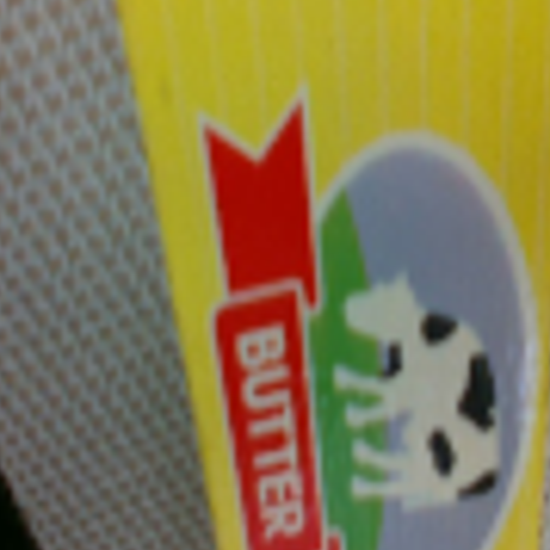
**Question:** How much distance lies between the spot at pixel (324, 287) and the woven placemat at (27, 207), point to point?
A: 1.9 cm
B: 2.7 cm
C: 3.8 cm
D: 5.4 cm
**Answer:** C

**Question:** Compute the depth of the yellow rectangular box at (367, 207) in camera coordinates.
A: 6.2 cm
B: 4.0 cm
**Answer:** A

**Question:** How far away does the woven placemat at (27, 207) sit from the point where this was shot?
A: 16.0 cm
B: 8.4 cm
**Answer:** B

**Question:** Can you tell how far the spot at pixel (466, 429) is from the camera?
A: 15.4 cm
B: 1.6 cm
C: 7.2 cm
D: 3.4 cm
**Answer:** C

